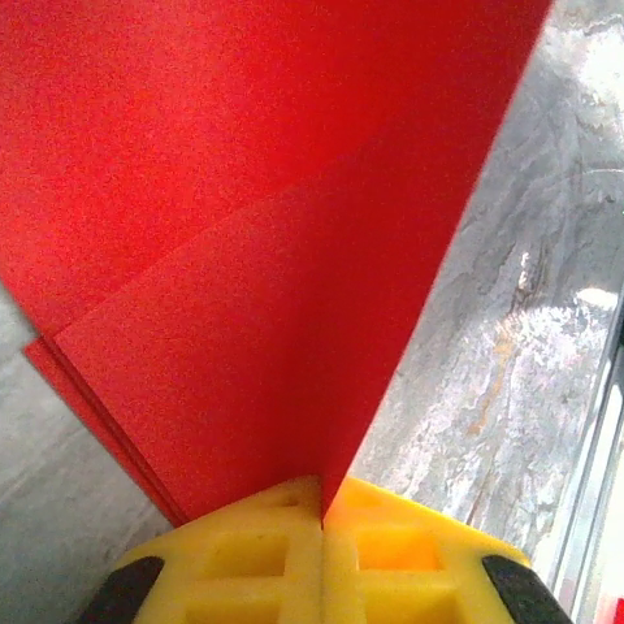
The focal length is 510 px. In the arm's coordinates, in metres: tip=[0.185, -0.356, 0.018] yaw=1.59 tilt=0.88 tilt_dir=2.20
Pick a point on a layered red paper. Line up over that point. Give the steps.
Layered red paper: at (215, 191)
Where the gripper would land: (297, 496)
Offset right in the picture ≈ -0.021 m
Offset up in the picture ≈ 0.053 m
Picture right, in the arm's axes = (cos(yaw), sin(yaw)) = (cos(1.59), sin(1.59)) = (-0.019, 1.000)
Picture up, in the arm's axes = (-sin(yaw), cos(yaw)) = (-1.000, -0.019)
Move = offset right × picture right + offset up × picture up = -0.021 × (-0.019, 1.000) + 0.053 × (-1.000, -0.019) = (-0.053, -0.022) m
Target = tip + move = (0.185, -0.356) + (-0.053, -0.022) = (0.132, -0.378) m
Length of the move = √((-0.053)² + (-0.022)²) = 0.057 m
Already lined up (within 0.02 m)? 0.057 ≥ 0.02, so no
